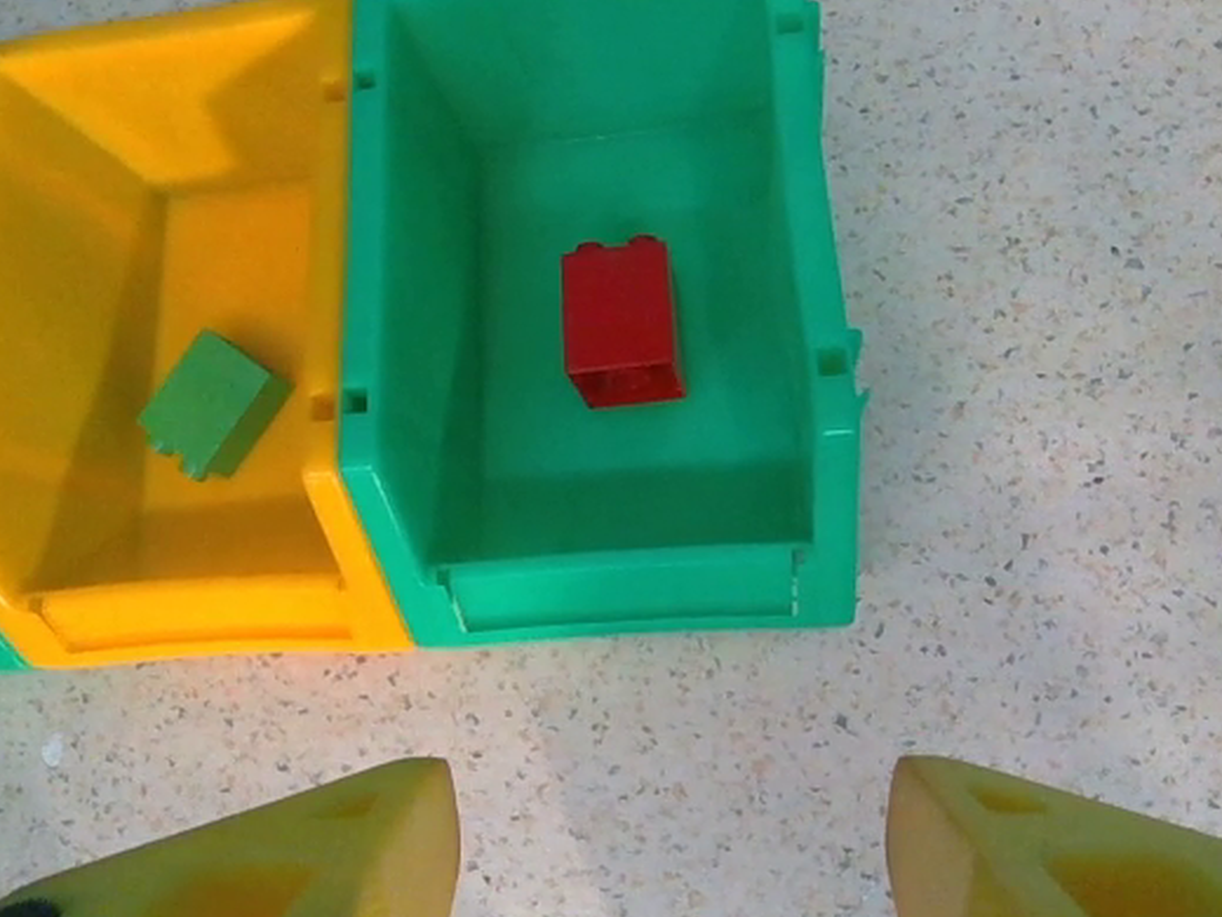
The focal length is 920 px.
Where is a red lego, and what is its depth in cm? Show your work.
Position in the image: (621, 320)
Edge pixels: (610, 248), (627, 403)
Size in the image = √((627 - 610)² + (403 - 248)²) = 156 px
Real size ≈ 4.7 cm
Distance = focal length × real size / size in the image = 920 × 4.7 / 156 = 27.7 cm
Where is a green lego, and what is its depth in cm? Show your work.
Position in the image: (210, 403)
Edge pixels: (177, 456), (249, 355)
Size in the image = √((249 - 177)² + (456 - 355)²) = 124 px
Real size ≈ 4.0 cm
Distance = focal length × real size / size in the image = 920 × 4.0 / 124 = 29.7 cm
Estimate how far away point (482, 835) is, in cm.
27.2
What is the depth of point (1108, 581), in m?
0.261
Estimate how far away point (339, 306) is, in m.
0.228
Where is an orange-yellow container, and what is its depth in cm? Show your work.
Position in the image: (41, 243)
Edge pixels: (105, 26), (162, 656)
Size in the image = √((162 - 105)² + (656 - 26)²) = 633 px
Real size ≈ 18.3 cm
Distance = focal length × real size / size in the image = 920 × 18.3 / 633 = 26.6 cm
